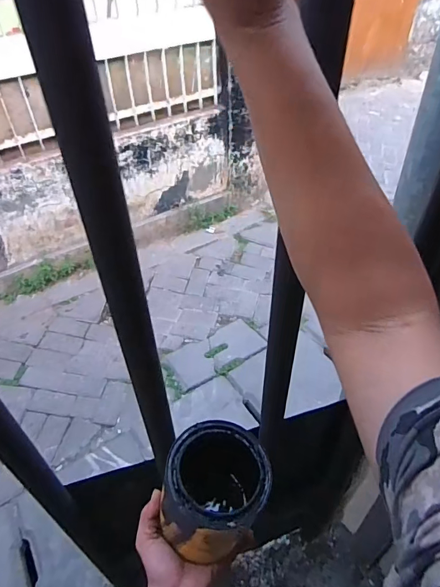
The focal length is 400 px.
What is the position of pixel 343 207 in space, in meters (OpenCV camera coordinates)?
(0.079, -0.055, 0.259)

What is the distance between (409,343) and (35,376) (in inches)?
80.03

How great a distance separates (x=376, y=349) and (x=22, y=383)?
2032mm

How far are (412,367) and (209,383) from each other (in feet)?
5.508

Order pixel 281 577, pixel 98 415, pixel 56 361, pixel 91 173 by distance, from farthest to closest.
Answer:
1. pixel 56 361
2. pixel 98 415
3. pixel 281 577
4. pixel 91 173

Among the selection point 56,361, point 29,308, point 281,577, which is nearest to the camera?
point 281,577

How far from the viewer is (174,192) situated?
250.1 cm

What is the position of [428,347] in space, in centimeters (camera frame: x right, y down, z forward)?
(12.8, 3.3, 24.7)

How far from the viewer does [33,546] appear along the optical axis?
4.714ft

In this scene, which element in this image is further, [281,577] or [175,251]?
[175,251]

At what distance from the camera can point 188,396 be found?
5.992ft

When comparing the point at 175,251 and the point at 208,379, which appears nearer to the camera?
the point at 208,379

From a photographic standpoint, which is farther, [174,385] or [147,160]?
[147,160]

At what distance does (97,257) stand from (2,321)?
2101mm

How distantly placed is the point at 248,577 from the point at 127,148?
201.3cm

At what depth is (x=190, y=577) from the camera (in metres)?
0.445

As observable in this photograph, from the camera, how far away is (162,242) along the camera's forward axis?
2.622 m

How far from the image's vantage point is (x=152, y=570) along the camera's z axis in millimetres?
449

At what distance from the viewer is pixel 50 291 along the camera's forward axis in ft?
7.557

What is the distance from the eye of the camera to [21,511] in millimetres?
1520

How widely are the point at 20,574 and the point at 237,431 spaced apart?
142.0 centimetres

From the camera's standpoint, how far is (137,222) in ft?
8.177

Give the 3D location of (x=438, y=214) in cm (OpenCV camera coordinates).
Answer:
(26.3, -9.5, 48.8)
